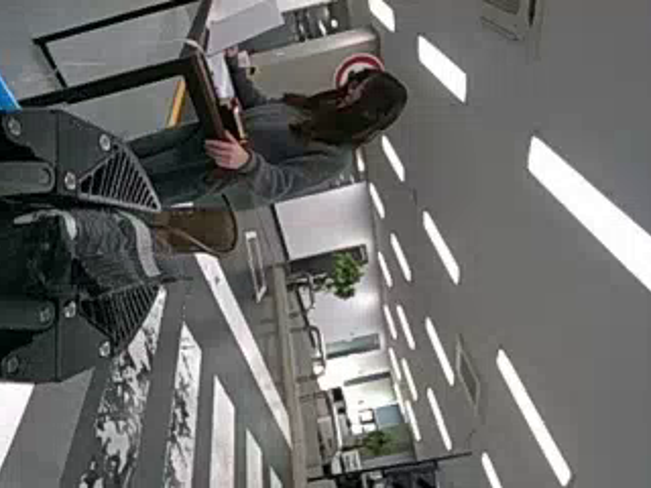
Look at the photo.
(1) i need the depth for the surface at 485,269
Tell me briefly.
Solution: That's 4.78 m.
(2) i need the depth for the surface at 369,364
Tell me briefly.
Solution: That's 9.57 m.
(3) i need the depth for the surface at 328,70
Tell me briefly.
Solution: That's 5.75 m.
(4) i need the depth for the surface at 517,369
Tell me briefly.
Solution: That's 4.47 m.
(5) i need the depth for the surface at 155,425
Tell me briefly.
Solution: That's 2.43 m.
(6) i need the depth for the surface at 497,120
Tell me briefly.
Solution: That's 3.81 m.
